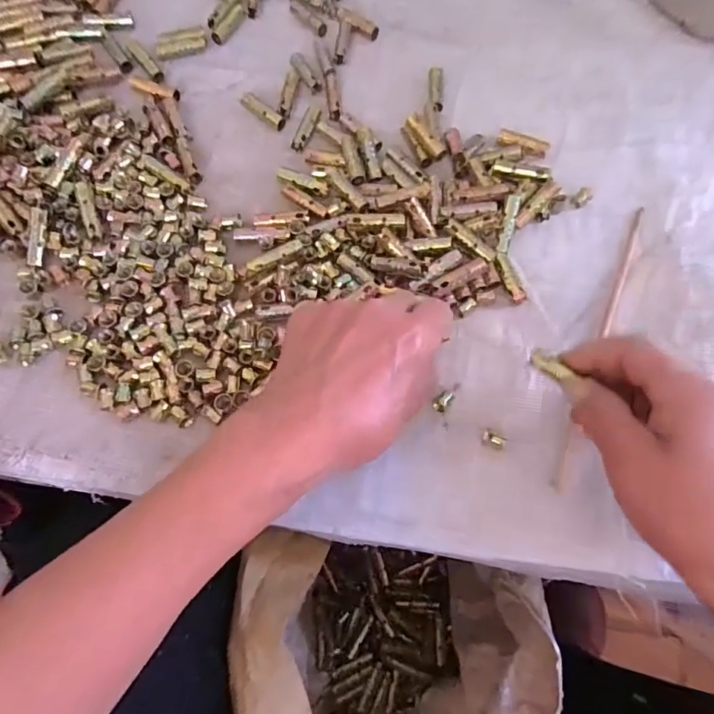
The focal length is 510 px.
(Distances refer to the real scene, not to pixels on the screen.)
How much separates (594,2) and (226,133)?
0.357 meters

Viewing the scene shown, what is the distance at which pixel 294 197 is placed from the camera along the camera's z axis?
38.4 cm

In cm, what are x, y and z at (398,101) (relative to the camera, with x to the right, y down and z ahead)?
(3.5, -21.7, 43.7)

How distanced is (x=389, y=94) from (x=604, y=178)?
0.190m

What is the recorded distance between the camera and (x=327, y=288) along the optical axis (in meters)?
0.358

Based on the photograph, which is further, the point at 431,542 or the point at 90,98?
the point at 90,98

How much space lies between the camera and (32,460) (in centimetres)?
31.3

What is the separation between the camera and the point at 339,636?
1.641 ft

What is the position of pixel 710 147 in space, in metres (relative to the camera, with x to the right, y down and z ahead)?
(0.283, -0.168, 0.412)

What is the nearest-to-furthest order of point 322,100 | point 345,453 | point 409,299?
point 345,453
point 409,299
point 322,100

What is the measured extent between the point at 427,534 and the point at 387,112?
337 mm

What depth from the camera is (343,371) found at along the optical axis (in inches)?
10.00

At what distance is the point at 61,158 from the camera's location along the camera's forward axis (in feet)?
1.245

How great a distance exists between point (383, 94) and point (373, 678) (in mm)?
531

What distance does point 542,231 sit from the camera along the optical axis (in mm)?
383

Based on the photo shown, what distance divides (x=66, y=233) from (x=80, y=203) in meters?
0.025

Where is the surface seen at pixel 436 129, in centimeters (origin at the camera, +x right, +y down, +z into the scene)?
(6.3, -18.1, 40.9)

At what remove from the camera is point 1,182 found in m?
0.377

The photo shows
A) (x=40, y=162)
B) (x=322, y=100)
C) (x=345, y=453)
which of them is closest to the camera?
(x=345, y=453)

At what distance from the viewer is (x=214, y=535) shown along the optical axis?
22.6 centimetres

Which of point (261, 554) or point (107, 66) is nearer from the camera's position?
point (261, 554)

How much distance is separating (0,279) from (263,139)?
219 mm

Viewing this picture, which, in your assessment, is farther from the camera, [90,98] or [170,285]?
[90,98]
